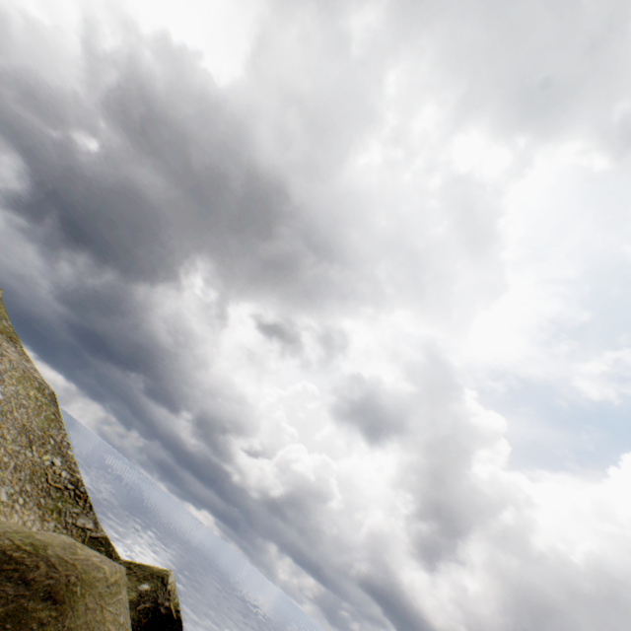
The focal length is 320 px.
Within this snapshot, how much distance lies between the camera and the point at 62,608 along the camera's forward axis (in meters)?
12.2

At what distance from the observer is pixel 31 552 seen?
1364cm

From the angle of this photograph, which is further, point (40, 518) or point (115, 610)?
point (40, 518)

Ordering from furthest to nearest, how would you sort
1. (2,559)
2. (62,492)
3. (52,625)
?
(62,492)
(2,559)
(52,625)

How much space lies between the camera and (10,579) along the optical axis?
478 inches

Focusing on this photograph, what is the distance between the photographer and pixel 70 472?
3697 cm

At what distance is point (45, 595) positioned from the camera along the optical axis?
40.0 ft

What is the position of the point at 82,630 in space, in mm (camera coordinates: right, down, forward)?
(-9204, 12434, 12453)

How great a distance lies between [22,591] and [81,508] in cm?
2918

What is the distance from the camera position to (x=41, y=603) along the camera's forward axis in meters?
11.9

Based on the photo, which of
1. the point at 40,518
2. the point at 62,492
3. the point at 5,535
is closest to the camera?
the point at 5,535

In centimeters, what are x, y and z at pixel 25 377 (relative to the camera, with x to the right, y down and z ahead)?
(-3713, 788, 4034)

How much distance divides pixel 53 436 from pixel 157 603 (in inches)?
919

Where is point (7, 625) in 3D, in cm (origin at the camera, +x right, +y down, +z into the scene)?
(-1054, 1061, 1080)

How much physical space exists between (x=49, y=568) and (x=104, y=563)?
285 centimetres

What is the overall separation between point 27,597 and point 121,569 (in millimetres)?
5150

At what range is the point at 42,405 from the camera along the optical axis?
134ft

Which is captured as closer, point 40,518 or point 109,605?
point 109,605

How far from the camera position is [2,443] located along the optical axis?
30.4m

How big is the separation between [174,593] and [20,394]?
2793 centimetres

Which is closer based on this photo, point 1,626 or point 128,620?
point 1,626

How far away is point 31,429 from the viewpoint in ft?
116

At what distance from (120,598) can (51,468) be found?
28.9m
